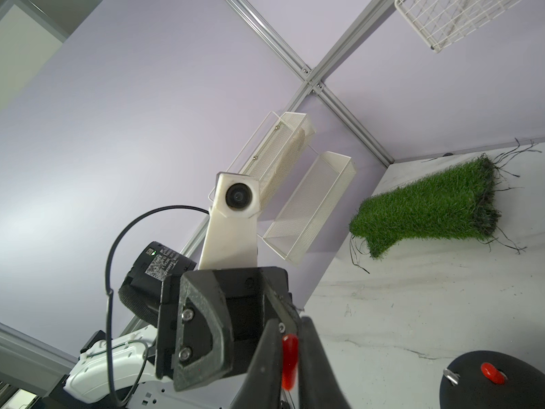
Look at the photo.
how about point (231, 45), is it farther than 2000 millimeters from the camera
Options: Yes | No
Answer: No
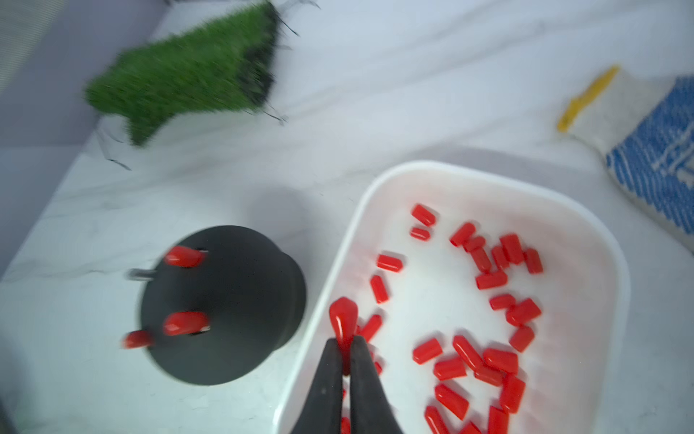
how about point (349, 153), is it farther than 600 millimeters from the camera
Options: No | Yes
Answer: No
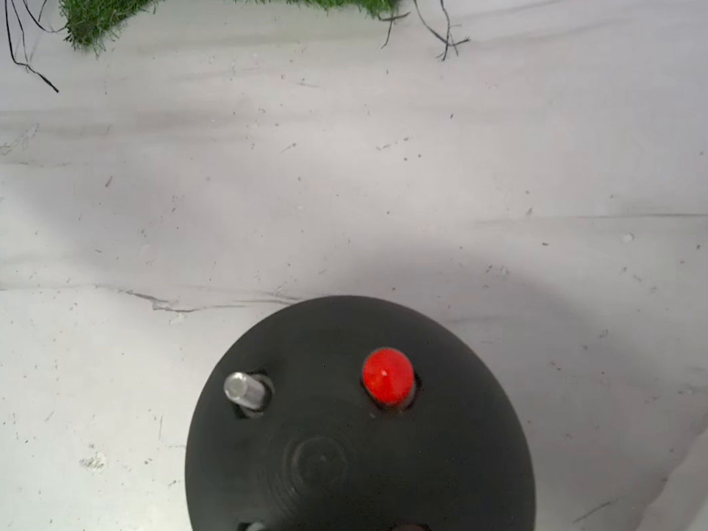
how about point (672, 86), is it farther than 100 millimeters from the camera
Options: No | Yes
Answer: Yes
